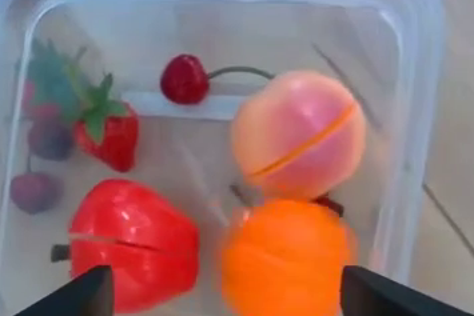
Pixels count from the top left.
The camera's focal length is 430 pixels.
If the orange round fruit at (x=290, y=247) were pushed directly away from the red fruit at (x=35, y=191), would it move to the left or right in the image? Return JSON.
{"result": "right"}
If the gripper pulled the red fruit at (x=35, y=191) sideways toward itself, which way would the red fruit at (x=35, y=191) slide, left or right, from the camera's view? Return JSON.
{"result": "right"}
